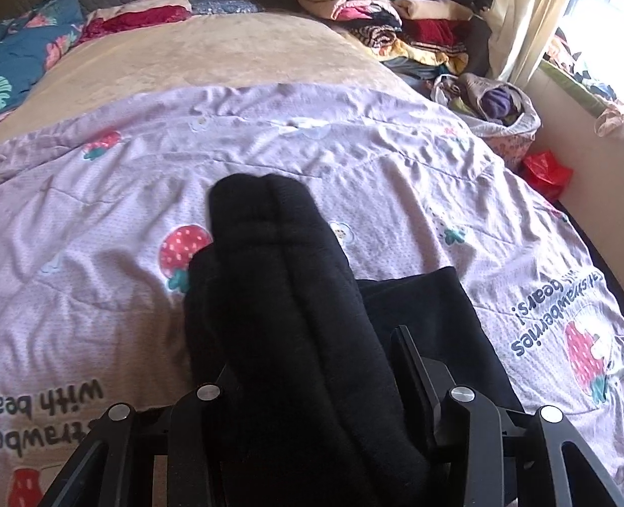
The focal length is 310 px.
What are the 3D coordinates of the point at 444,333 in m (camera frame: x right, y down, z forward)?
(0.107, 0.065, 0.229)

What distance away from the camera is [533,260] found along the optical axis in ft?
1.05

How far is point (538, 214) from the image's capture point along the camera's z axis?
413 mm

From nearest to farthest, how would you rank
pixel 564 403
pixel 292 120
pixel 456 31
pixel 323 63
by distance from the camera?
pixel 564 403, pixel 292 120, pixel 323 63, pixel 456 31

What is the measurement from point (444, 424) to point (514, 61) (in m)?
1.82

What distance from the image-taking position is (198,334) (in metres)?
0.20

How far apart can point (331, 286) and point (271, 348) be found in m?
0.03

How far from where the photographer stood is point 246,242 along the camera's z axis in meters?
0.11

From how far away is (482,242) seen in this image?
338mm

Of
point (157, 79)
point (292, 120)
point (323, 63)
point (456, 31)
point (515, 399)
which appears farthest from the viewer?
point (456, 31)

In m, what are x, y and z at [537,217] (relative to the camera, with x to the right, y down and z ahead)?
(0.361, -0.061, 0.402)

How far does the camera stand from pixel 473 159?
46.3cm

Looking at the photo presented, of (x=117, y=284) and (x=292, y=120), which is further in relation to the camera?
(x=292, y=120)

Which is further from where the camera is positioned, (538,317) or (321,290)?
(538,317)

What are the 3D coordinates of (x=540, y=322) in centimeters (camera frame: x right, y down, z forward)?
(25.7, 7.7, 27.5)

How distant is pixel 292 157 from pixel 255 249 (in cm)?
29.5

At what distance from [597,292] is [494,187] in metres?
0.24

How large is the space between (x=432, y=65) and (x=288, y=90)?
4.189ft

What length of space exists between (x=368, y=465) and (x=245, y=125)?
438mm

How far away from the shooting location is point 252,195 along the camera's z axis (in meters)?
0.13

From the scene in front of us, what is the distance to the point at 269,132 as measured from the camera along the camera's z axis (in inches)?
16.23

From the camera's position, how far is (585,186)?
108.4 cm

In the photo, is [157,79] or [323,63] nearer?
[157,79]
